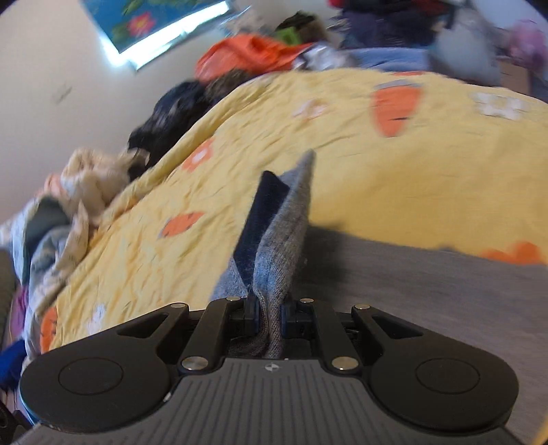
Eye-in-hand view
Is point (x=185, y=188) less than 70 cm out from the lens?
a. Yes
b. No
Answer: a.
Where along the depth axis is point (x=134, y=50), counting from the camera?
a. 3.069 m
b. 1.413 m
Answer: b.
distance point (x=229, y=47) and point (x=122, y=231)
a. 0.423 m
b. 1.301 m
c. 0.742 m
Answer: c.
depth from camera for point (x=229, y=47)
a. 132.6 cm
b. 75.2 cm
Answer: b.
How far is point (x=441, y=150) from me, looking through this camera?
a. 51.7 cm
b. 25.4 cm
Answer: b.
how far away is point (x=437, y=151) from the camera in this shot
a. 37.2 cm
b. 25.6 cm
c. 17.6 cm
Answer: b.
